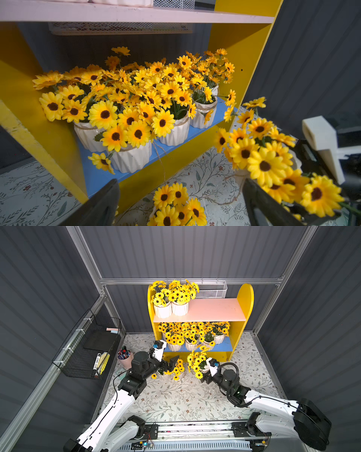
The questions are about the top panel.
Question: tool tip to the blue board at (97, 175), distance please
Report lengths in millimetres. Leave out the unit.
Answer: 244

